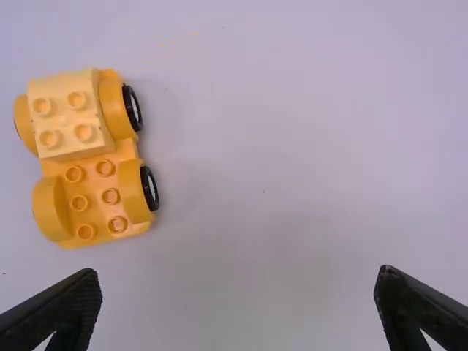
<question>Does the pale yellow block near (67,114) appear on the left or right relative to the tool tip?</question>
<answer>left</answer>
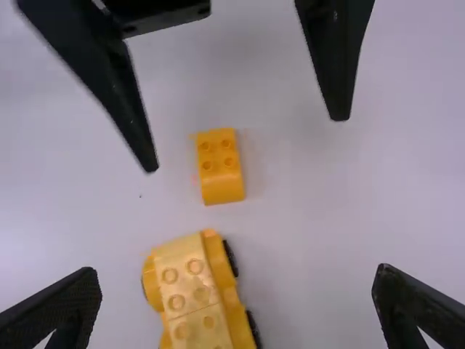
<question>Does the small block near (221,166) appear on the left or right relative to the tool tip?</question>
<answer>left</answer>
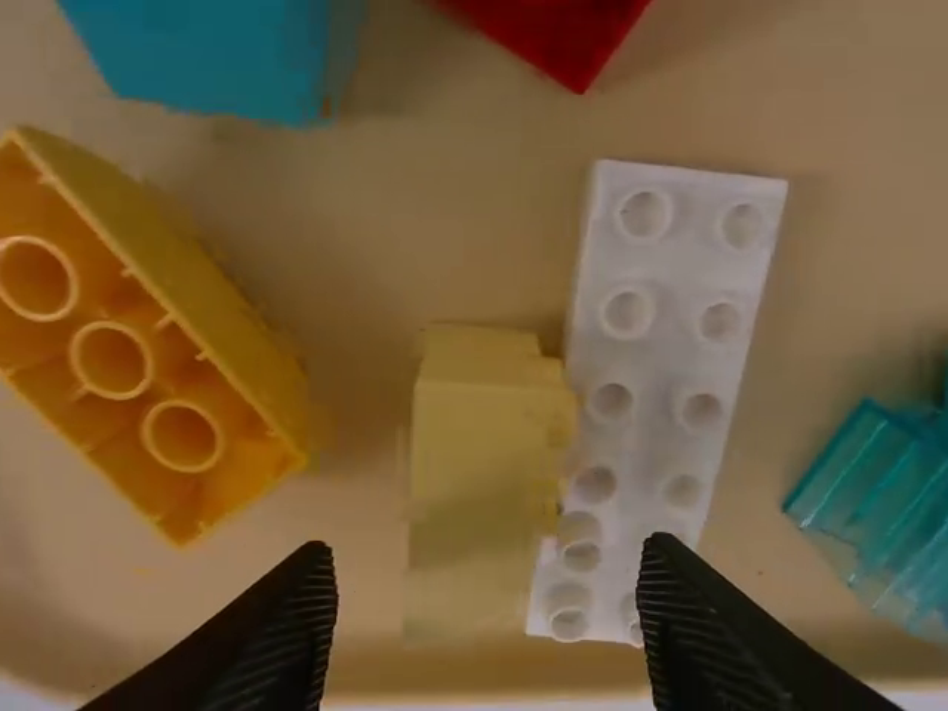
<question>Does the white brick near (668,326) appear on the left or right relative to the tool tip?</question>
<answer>right</answer>
